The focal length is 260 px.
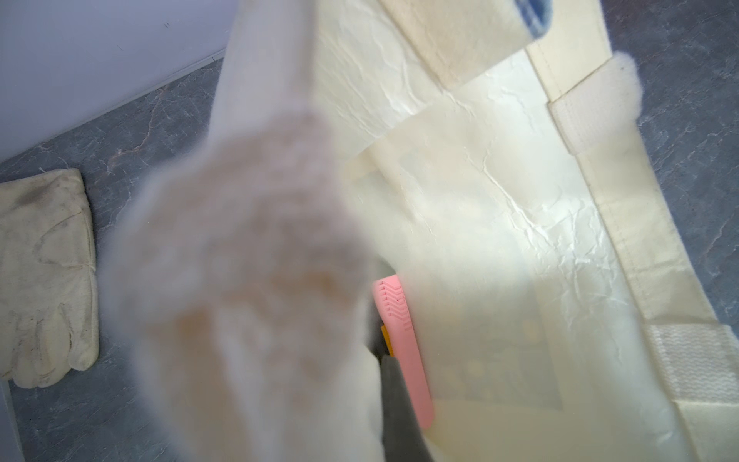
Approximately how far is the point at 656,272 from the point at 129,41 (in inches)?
22.16

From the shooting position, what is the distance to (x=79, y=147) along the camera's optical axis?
359mm

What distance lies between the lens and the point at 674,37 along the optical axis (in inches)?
13.12

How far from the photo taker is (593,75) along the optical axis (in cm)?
13.8

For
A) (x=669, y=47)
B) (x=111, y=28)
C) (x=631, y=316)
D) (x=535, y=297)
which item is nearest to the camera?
(x=631, y=316)

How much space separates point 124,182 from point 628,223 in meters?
0.54

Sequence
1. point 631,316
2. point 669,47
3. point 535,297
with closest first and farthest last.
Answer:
point 631,316 < point 535,297 < point 669,47

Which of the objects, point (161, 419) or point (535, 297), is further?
point (161, 419)

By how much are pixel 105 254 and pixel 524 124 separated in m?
0.48

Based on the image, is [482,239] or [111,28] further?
[111,28]

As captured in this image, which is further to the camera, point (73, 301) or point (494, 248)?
point (73, 301)

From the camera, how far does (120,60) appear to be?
33.6 centimetres

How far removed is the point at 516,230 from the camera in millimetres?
205

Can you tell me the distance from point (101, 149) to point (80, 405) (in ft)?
1.01

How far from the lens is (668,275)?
0.519 ft

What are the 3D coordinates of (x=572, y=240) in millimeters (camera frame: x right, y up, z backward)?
(141, -8, -181)

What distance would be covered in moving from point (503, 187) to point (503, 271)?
0.238 ft

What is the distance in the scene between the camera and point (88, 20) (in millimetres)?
290

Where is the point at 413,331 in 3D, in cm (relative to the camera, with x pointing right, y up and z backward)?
(4.2, -9.7, -25.8)

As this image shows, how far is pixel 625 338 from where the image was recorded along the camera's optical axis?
16.3 cm

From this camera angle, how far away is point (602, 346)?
170 millimetres

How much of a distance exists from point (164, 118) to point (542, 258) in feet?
1.56

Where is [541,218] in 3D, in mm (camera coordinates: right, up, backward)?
(124, 6, -189)
